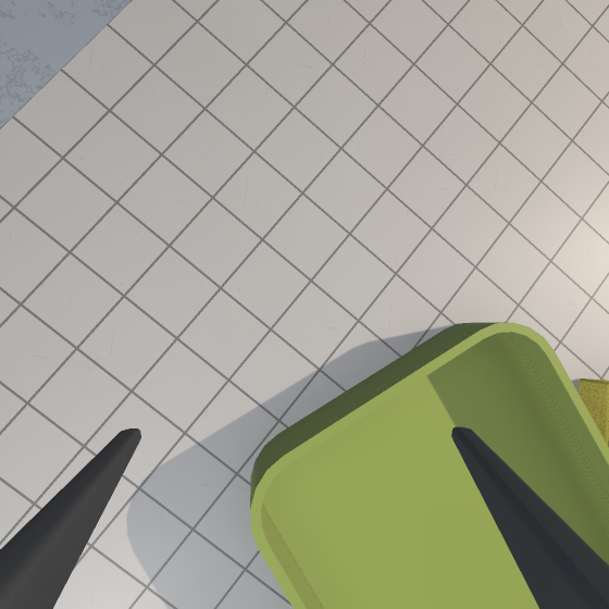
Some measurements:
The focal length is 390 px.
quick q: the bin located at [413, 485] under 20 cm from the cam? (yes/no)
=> No.
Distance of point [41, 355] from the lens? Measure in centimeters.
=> About 29.7 cm.
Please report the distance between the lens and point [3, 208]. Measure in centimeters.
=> About 29.8 cm.
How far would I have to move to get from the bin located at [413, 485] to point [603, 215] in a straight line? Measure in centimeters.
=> About 30.8 cm.
